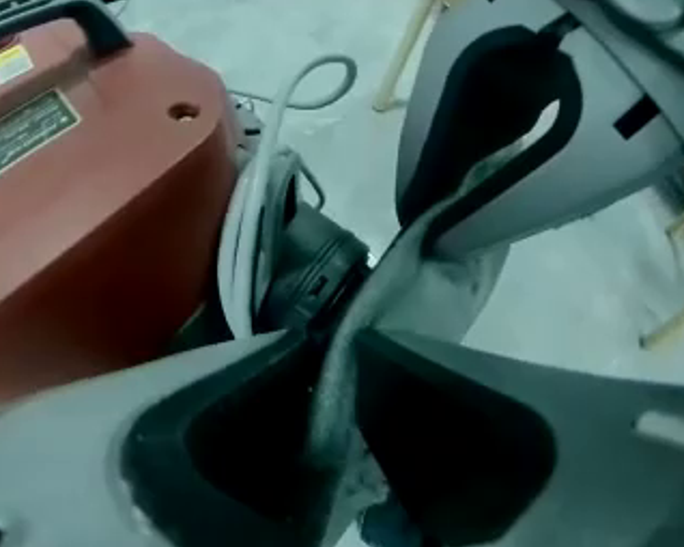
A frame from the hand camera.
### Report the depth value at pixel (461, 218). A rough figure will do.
About 12 centimeters

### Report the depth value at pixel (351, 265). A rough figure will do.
About 14 centimeters

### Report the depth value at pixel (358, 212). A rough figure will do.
About 65 centimeters

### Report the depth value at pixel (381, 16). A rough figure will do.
About 103 centimeters

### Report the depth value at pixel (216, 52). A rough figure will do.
About 79 centimeters

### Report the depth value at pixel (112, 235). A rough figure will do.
About 8 centimeters

